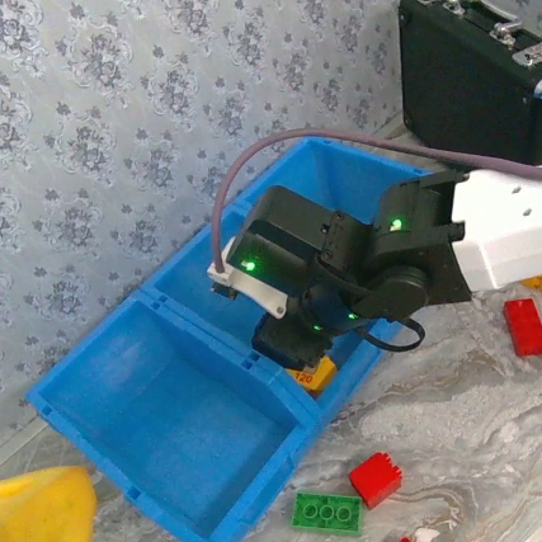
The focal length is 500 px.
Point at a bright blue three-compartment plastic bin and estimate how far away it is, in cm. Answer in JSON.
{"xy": [194, 424], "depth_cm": 55.7}
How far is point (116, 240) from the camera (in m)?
0.588
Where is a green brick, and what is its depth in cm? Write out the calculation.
Pixel: (319, 513)
Edges: (294, 511), (361, 516)
Size in the image = √((361 − 294)² + (516 − 511)²) = 67 px
Real size ≈ 6.4 cm
Depth = focal length × real size ÷ size in the image = 500 × 6.4 ÷ 67 = 47.8 cm
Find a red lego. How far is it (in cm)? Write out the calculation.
Pixel: (375, 479)
Edges: (358, 492), (394, 465)
Size in the image = √((394 − 358)² + (492 − 465)²) = 45 px
Real size ≈ 4.2 cm
Depth = focal length × real size ÷ size in the image = 500 × 4.2 ÷ 45 = 46.7 cm
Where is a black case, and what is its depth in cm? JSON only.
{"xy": [491, 89], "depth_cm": 54.8}
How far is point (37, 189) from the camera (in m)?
0.495
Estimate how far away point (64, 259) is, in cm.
55.0
